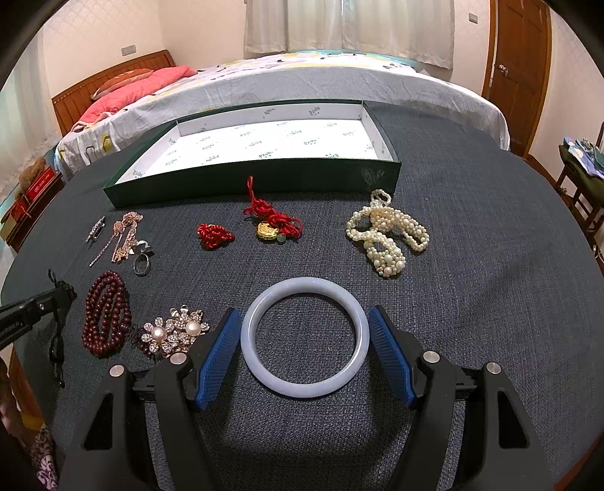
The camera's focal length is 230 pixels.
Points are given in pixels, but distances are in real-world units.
The spot at pixel column 389, row 252 lies at a distance from the spot at pixel column 222, row 282 of about 10.9 centimetres.
By my estimate, the spot at pixel column 499, row 213 is 17.8 centimetres from the camera.
Taking depth into account, the spot at pixel column 339, row 230 and the spot at pixel column 499, row 213 are 18.2 centimetres apart.
The spot at pixel column 217, row 148 is at a depth of 27.8 centimetres.
